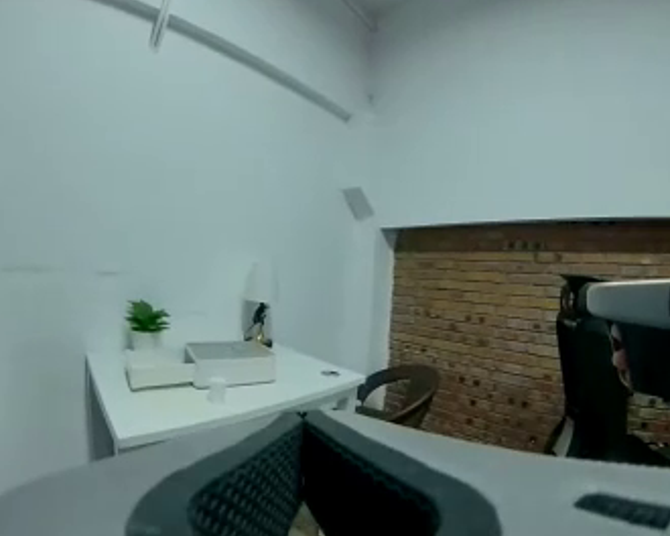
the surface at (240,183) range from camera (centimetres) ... 132.7
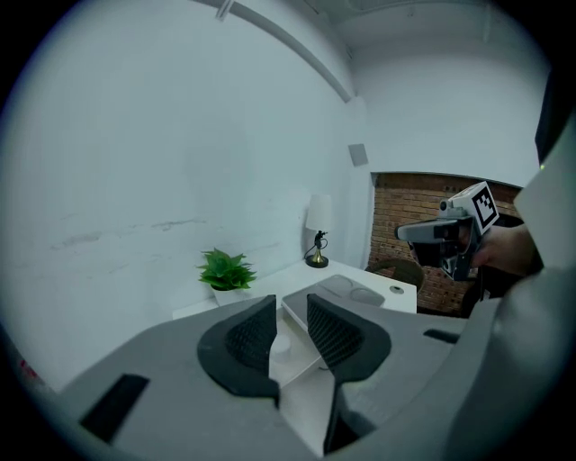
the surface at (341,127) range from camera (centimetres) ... 94.9
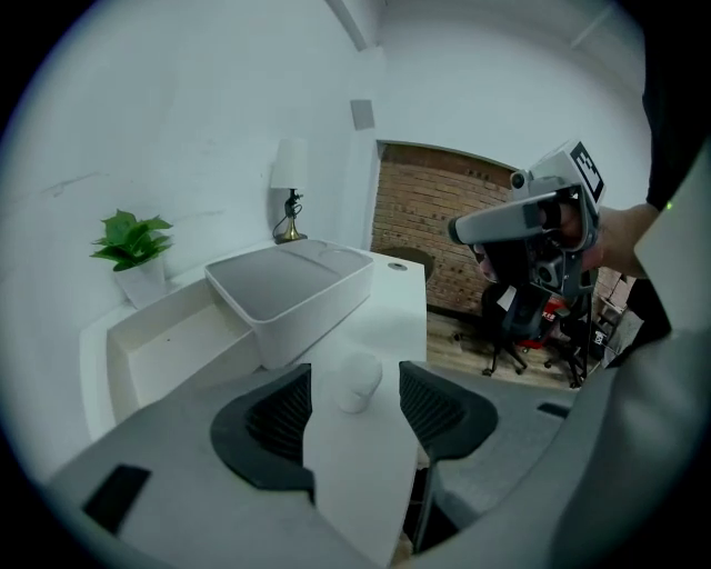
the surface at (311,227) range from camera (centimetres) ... 91.5
